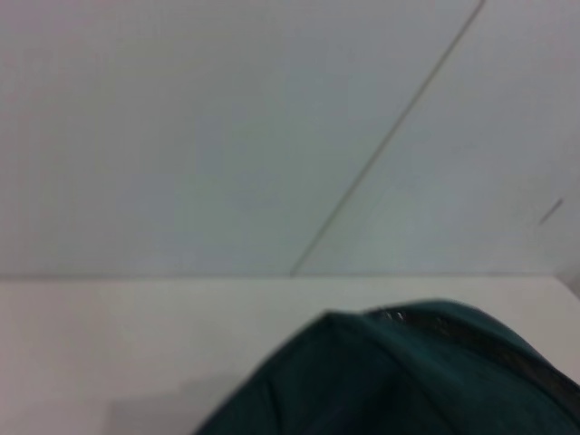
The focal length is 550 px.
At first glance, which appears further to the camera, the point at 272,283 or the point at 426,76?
the point at 272,283

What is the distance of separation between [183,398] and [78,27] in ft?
0.825

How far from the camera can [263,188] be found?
44.1cm

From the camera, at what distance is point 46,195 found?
361mm

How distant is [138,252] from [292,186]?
0.134 metres

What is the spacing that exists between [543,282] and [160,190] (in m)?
0.710

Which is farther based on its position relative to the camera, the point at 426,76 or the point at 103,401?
the point at 426,76

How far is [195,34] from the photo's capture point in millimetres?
323

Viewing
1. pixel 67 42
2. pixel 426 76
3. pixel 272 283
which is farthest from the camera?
pixel 272 283

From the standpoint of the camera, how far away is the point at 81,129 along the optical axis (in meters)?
0.337

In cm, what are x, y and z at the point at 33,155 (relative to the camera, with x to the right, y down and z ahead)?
(-15.1, -3.9, 33.6)

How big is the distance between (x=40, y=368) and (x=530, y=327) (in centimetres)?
62.1

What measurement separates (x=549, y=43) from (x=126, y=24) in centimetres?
36.0

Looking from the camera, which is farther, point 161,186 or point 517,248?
point 517,248

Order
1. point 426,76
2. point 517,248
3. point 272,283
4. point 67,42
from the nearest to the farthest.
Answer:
point 67,42
point 426,76
point 272,283
point 517,248

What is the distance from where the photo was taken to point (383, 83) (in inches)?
16.47

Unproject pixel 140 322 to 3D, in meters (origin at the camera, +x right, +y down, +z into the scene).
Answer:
(-0.110, 0.079, 0.427)

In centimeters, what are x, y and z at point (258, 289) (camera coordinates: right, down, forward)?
(-2.4, 6.6, 52.6)

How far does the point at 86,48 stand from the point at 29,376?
20.4 cm

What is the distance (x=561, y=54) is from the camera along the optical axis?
495 millimetres

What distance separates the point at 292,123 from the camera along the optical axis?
1.329 feet

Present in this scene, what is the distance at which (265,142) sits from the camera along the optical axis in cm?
40.7

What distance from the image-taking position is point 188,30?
1.050 ft
